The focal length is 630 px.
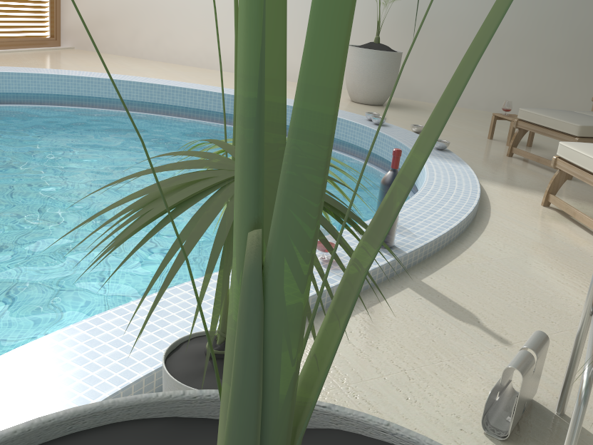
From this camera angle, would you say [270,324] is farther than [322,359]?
No

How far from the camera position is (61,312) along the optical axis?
262 centimetres

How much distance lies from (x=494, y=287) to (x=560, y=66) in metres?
6.02

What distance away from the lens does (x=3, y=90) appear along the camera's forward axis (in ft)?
20.4

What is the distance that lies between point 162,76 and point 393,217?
7.77 metres

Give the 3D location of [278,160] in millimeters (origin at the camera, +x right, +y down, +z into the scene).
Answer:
(-10, -33, 341)

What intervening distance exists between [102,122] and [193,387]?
5268 millimetres

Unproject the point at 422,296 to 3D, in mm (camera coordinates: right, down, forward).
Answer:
(504, 295, 2529)

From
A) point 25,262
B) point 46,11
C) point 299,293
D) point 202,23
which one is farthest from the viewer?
point 46,11

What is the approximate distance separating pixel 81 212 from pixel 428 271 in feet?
6.83

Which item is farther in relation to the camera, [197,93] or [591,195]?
[197,93]

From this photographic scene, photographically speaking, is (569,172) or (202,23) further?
(202,23)

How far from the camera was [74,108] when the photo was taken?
6.58 metres

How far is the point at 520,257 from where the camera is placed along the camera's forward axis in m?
3.09

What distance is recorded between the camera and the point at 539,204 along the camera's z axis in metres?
4.06

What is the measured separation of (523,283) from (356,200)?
194cm

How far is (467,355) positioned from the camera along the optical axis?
6.97ft

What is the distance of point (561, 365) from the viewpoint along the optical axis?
2.13 metres

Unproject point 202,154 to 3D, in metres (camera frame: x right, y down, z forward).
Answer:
(-0.14, -0.10, 0.96)

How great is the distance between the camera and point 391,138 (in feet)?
17.3

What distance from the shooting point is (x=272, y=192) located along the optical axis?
1.12 ft

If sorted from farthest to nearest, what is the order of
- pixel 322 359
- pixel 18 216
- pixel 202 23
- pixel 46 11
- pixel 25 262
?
1. pixel 46 11
2. pixel 202 23
3. pixel 18 216
4. pixel 25 262
5. pixel 322 359

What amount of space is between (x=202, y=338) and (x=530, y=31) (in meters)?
7.49
